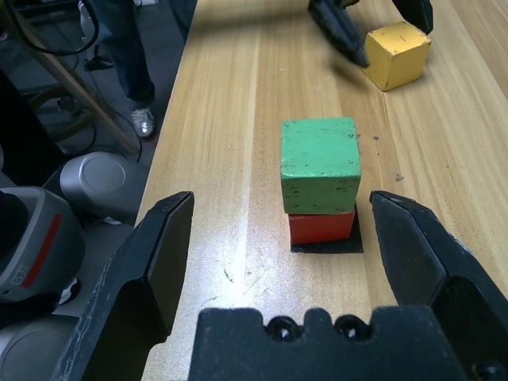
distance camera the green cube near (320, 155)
6.1 in
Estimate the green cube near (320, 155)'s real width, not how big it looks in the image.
1.5 in
